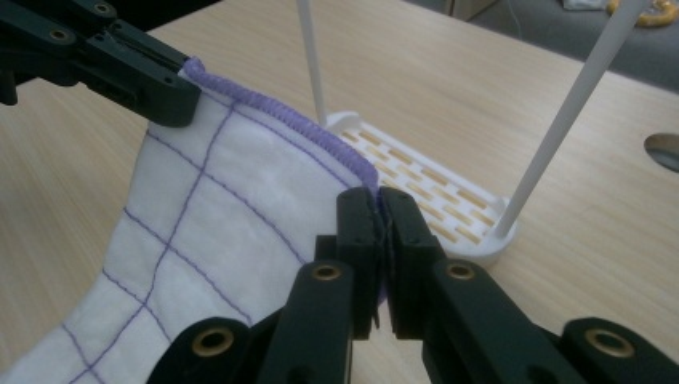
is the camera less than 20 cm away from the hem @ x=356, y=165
yes
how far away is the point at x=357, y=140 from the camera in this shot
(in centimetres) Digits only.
28.7
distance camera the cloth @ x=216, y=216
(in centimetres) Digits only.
15.0
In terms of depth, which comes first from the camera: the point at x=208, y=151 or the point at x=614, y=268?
point at x=208, y=151
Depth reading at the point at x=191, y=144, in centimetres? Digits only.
15.0
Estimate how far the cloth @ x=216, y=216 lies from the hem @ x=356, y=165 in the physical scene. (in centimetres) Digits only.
7.2
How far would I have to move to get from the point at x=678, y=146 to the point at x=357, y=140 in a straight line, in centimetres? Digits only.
26.9
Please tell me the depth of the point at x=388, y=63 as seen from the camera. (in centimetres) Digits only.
37.5
